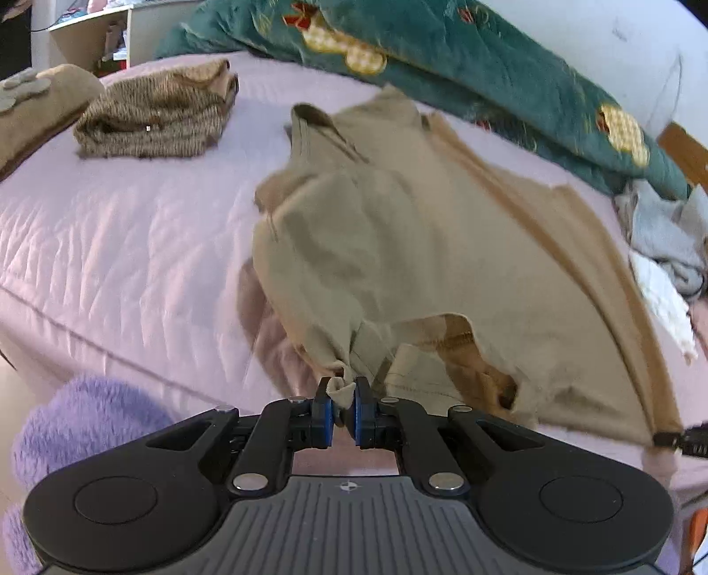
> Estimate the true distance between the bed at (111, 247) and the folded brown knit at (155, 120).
The vector from the bed at (111, 247) to the folded brown knit at (155, 120) has a length of 17.5 centimetres.
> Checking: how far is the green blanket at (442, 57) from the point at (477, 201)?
The Euclidean distance from the green blanket at (442, 57) to the point at (477, 201) measures 46.1 centimetres.
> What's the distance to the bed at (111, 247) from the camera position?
From the lens, the bed at (111, 247) is about 21.4 centimetres away.
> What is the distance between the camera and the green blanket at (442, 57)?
From the lens, the green blanket at (442, 57) is about 56.0 centimetres away.
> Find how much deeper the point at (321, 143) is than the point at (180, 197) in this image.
Taking the point at (180, 197) as the reference, the point at (321, 143) is farther away by 9.8 centimetres.
